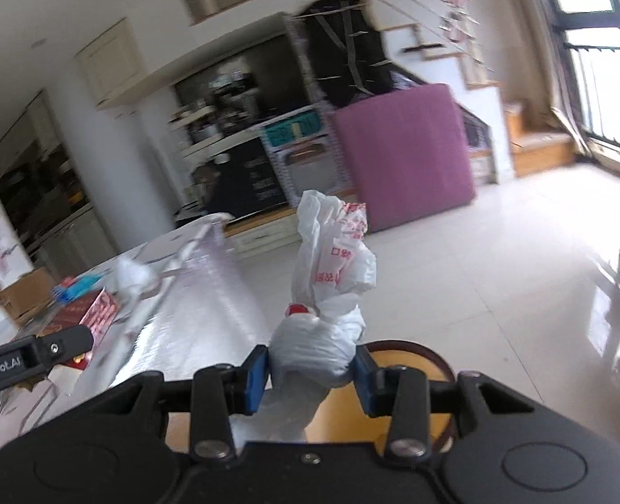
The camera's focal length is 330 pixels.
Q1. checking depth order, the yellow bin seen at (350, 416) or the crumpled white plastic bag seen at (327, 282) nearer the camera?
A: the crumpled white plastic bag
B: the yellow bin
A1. A

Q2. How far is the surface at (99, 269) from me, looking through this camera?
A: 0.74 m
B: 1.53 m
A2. A

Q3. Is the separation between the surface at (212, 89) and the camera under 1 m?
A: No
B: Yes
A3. A

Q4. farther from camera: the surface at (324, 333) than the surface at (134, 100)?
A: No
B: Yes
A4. A

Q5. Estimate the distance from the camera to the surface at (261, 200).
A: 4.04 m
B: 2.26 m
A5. B

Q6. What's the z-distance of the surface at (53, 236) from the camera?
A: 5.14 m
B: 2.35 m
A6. B

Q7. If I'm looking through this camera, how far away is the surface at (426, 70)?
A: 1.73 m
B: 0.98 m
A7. A

